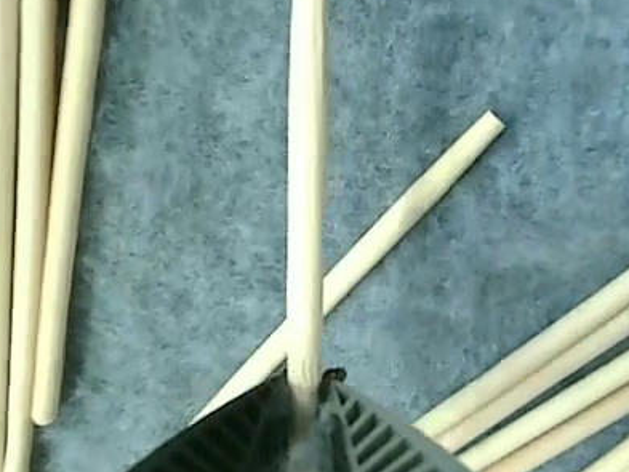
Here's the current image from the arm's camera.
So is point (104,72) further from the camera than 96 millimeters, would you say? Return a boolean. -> true
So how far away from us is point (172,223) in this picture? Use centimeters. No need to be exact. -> roughly 15 centimeters
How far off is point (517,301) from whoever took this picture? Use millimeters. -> roughly 148 millimeters
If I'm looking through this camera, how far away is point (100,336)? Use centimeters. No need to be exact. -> roughly 16 centimeters
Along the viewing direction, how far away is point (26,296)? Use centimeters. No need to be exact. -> roughly 15 centimeters
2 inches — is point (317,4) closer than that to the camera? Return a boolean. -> false
